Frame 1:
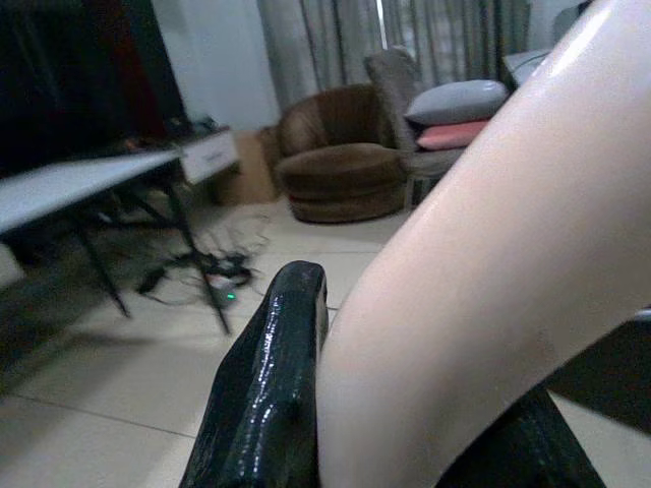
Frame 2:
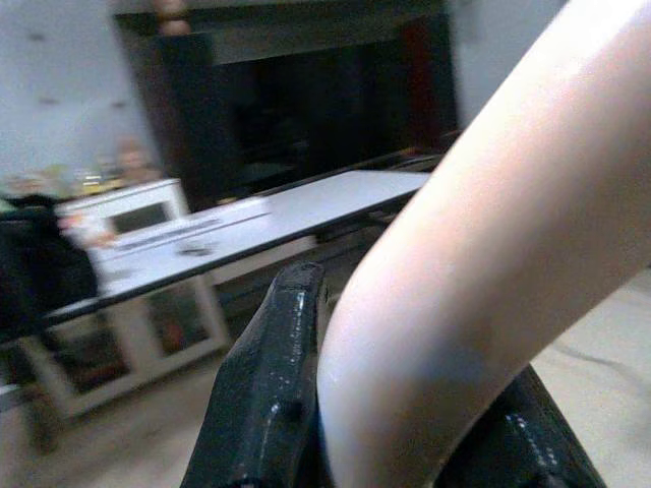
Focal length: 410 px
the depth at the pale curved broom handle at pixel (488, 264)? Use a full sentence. The picture puts the pale curved broom handle at pixel (488, 264) at a depth of 0.066m.
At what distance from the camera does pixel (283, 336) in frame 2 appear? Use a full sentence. From where the picture was taken, pixel (283, 336) in frame 2 is about 0.064m away.
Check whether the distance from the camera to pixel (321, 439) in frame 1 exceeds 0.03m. yes
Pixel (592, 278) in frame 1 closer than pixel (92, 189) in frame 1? yes
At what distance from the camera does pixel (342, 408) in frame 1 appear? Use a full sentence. The camera depth at pixel (342, 408) in frame 1 is 0.059m.
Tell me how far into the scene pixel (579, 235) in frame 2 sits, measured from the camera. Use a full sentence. The depth of pixel (579, 235) in frame 2 is 0.061m.
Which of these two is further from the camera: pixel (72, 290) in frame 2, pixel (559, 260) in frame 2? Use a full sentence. Of pixel (72, 290) in frame 2 and pixel (559, 260) in frame 2, the one farther from the camera is pixel (72, 290) in frame 2.
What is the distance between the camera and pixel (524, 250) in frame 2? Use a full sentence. The picture puts pixel (524, 250) in frame 2 at a depth of 0.063m.
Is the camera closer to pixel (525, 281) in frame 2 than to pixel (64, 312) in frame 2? yes
